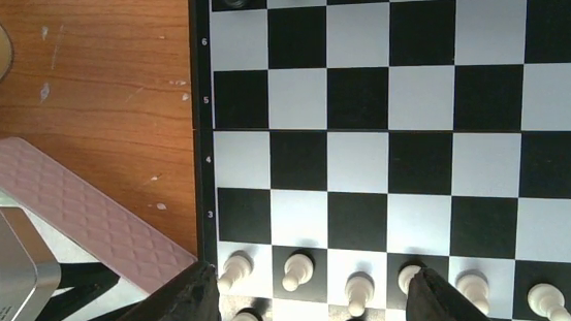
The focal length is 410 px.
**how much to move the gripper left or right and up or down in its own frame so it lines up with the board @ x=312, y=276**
Shift 0.1 in left and 3.7 in down.

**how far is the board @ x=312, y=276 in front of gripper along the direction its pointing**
I'd say 3.7 in.

